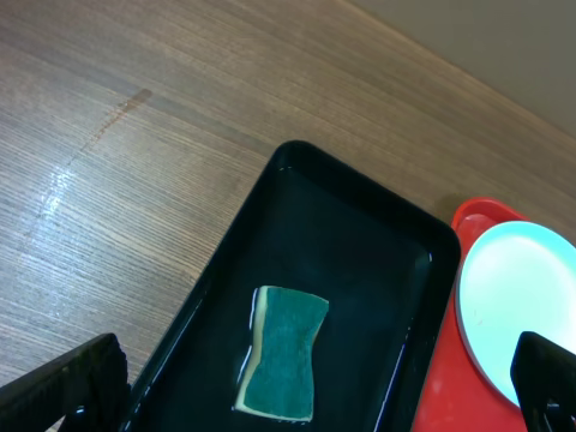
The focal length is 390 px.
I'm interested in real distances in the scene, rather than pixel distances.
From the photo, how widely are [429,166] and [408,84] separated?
0.106 meters

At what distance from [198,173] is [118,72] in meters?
0.120

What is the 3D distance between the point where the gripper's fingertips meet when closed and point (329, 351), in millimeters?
235

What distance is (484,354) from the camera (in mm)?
344

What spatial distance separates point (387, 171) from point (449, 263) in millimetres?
114

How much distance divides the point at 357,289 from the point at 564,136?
37.3cm

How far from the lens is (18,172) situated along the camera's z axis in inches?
12.33

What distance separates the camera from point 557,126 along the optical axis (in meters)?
0.481

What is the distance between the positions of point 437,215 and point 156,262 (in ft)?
0.884

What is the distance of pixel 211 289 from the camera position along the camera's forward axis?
309 millimetres

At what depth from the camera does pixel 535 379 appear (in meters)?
0.081

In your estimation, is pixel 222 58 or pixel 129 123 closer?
pixel 129 123

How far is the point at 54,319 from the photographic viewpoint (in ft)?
0.931

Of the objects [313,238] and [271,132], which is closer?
[313,238]

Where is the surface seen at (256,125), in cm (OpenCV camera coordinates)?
(-3.0, -8.7, 37.7)

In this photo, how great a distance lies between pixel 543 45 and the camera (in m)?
0.409

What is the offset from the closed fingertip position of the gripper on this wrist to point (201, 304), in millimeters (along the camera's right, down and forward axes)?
(-72, 33, 207)

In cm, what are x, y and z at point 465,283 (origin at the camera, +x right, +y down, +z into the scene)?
(17.0, 6.5, 36.1)

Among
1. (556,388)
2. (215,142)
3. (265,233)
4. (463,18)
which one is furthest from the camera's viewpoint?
(463,18)

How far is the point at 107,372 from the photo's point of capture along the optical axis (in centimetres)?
9.2

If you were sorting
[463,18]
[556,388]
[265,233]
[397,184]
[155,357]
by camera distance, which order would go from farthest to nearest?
1. [463,18]
2. [397,184]
3. [265,233]
4. [155,357]
5. [556,388]

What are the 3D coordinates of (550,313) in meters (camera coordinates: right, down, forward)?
(0.268, 0.100, 0.374)

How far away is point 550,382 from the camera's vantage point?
0.248 feet

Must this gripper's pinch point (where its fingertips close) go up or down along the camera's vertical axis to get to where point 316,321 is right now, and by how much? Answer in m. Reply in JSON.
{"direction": "down", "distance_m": 0.046}

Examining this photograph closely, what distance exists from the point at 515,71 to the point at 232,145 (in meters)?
0.356

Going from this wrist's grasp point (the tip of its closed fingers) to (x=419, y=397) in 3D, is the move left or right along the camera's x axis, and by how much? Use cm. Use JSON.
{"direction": "right", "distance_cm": 9.4}
